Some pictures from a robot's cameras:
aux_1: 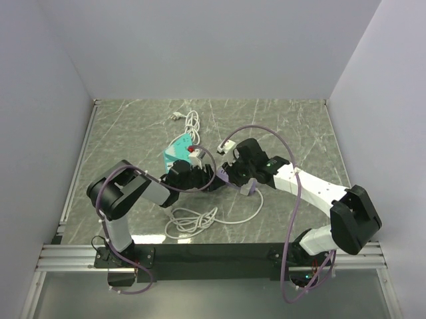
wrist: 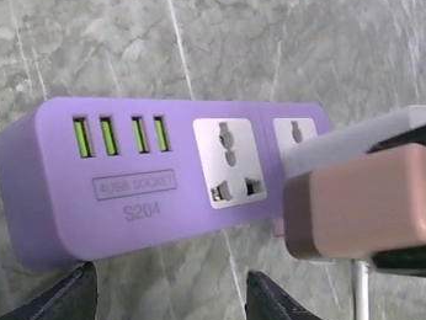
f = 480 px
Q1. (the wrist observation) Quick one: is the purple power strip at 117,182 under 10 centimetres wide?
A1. Yes.

